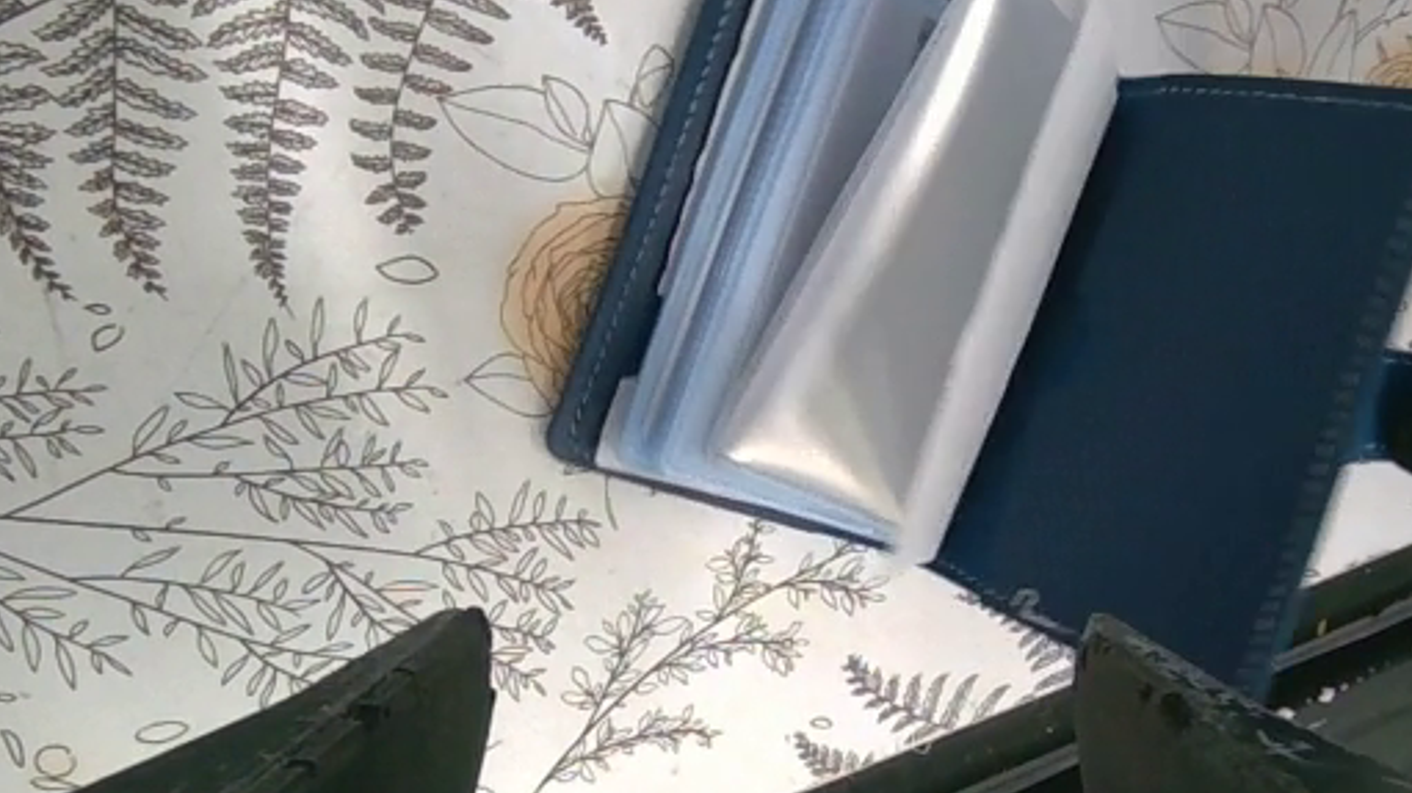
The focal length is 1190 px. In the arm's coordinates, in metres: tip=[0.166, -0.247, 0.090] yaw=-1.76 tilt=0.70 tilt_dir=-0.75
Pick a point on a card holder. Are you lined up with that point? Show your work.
Card holder: at (1170, 432)
Where the gripper would land, going straight down: (603, 474)
Error right in the picture ≈ 0.083 m
Error up in the picture ≈ 0.013 m
Picture right, in the arm's axes = (cos(yaw), sin(yaw)) = (cos(-1.76), sin(-1.76)) = (-0.188, -0.982)
Picture up, in the arm's axes = (-sin(yaw), cos(yaw)) = (0.982, -0.188)
Move = error right × picture right + error up × picture up = 0.083 × (-0.188, -0.982) + 0.013 × (0.982, -0.188) = (-0.003, -0.084) m
Goal = tip + move = (0.166, -0.247) + (-0.003, -0.084) = (0.163, -0.331) m
Length of the move = √((-0.003)² + (-0.084)²) = 0.084 m
Lined up (within 0.02 m)? 0.084 ≥ 0.02, so no
